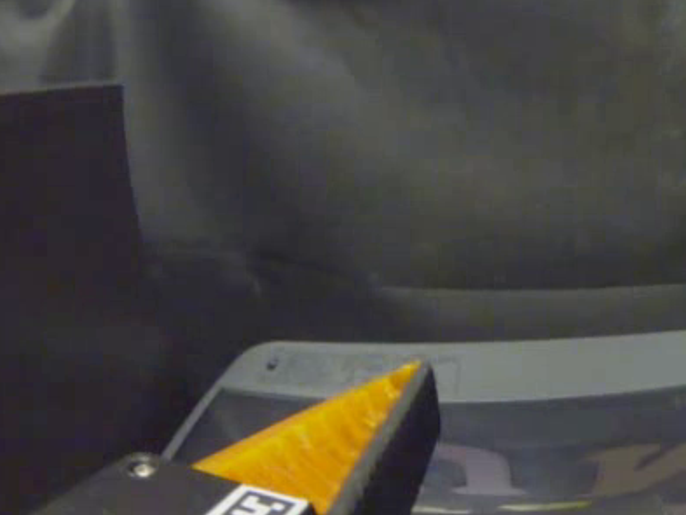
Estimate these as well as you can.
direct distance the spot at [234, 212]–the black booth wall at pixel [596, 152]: 35 centimeters
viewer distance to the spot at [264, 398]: 34 centimeters
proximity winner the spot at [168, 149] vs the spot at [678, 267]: the spot at [678, 267]
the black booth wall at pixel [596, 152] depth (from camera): 43 centimeters
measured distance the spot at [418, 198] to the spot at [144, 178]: 30 centimeters
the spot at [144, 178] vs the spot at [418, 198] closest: the spot at [418, 198]
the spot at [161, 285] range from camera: 64 centimeters
